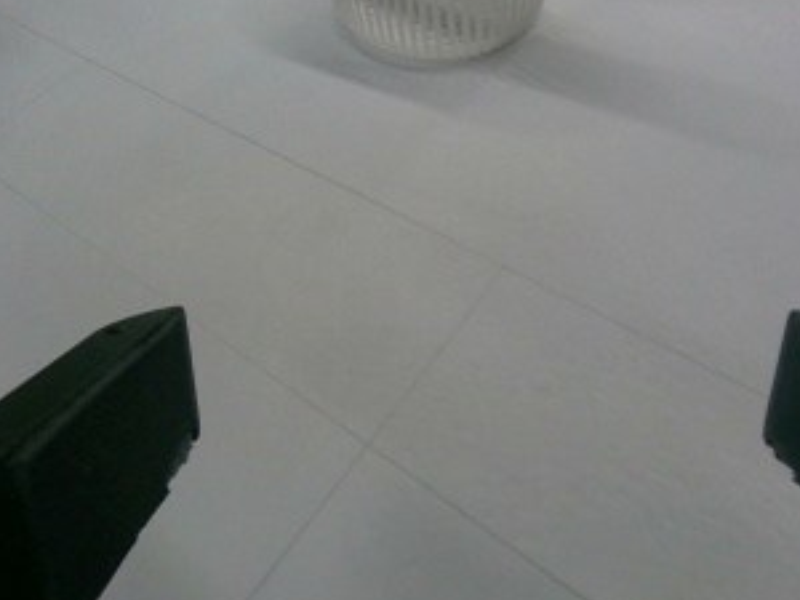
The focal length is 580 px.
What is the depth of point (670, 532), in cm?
18.5
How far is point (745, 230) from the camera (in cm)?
24.1
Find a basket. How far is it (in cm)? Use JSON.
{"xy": [438, 17], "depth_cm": 29.1}
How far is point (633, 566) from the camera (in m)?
0.181
